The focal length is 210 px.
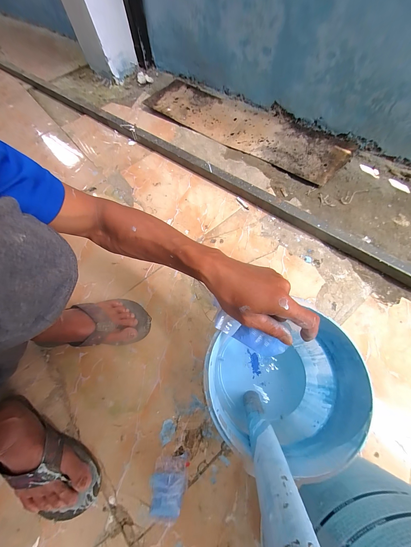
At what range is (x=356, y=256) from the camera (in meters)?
0.531

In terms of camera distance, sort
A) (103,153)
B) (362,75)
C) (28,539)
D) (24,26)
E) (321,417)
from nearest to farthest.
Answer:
(321,417) → (28,539) → (362,75) → (103,153) → (24,26)

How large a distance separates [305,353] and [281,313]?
251 millimetres

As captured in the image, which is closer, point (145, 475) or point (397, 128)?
point (145, 475)

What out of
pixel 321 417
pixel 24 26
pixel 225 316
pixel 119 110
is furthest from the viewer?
pixel 24 26

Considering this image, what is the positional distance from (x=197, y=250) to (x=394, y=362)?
0.505m

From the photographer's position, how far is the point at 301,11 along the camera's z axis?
1.800ft

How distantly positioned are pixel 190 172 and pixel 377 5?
56.7 centimetres

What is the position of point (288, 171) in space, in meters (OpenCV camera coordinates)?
(0.276, -0.339, 0.682)

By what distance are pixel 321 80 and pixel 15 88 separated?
1375 mm

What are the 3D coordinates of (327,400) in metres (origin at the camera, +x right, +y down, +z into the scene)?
(0.196, 0.205, 0.332)

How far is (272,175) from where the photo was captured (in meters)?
0.693

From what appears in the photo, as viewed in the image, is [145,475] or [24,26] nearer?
[145,475]

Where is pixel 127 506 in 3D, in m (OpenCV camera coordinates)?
(-0.144, 0.428, 0.377)

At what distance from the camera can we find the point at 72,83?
3.434ft

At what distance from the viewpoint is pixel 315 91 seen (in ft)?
2.185

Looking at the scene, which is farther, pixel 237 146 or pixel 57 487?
pixel 237 146

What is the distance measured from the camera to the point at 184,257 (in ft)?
0.871

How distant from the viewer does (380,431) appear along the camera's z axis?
1.306 feet

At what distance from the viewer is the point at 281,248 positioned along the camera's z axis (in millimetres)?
570

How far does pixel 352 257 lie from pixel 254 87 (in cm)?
73.2

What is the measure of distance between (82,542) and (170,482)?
0.180 meters

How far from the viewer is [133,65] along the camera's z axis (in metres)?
0.979
